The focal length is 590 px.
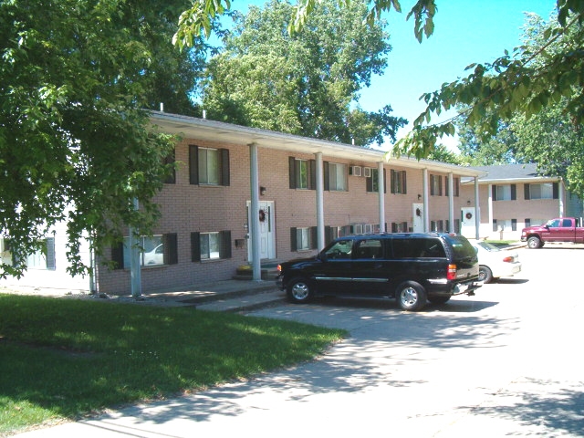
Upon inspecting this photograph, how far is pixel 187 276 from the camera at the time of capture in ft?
59.3

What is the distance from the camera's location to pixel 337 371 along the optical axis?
340 inches

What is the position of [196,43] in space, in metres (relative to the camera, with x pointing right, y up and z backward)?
(-3.46, 6.37, -21.53)

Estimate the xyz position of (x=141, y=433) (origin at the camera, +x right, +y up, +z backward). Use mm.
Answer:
(-1482, -2121, -5859)

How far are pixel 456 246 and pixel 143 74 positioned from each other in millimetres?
8082

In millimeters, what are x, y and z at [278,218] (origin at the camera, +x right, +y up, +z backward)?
(-491, 17, -22047)

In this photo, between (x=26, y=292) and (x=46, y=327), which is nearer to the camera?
(x=46, y=327)

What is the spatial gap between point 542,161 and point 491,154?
37.5 m

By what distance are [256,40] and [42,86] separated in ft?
159

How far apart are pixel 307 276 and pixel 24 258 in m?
7.41

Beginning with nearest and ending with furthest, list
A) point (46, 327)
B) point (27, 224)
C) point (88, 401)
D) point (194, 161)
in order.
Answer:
point (88, 401), point (27, 224), point (46, 327), point (194, 161)

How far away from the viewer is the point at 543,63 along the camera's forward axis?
687 centimetres

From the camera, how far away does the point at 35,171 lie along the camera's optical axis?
727 centimetres

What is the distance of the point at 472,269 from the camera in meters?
14.4

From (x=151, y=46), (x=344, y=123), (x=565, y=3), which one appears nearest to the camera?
(x=565, y=3)

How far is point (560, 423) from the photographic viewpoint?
6.11 metres

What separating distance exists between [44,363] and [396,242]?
340 inches

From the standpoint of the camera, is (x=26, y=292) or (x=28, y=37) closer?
(x=28, y=37)

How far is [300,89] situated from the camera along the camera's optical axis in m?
48.3

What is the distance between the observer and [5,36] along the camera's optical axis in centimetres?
806

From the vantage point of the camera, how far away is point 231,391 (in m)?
7.52

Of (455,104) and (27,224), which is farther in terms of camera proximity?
(27,224)

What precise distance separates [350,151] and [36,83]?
16.6m
